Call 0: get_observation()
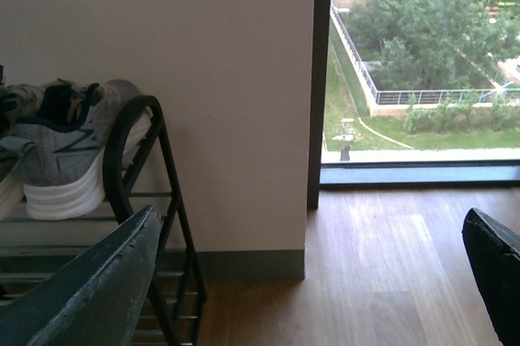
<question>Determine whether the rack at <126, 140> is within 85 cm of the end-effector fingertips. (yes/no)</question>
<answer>Yes.</answer>
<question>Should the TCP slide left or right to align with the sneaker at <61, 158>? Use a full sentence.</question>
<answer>For alignment with the sneaker at <61, 158>, the direction of travel is left.</answer>
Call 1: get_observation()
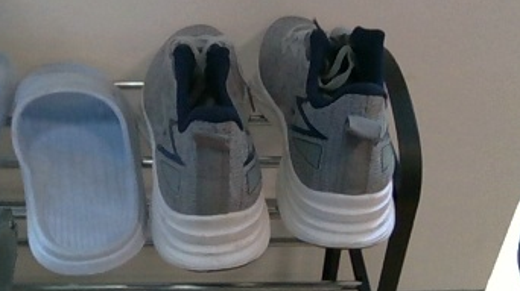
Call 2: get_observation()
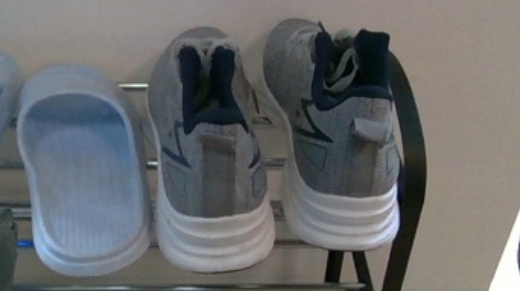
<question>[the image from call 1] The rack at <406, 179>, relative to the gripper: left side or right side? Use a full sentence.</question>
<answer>Relative to my fingers, the rack at <406, 179> is on my right.</answer>
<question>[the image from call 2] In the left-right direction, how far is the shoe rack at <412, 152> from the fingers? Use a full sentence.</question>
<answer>The horizontal offset in the image from the tool tip to the shoe rack at <412, 152> is 13.0 cm right.</answer>
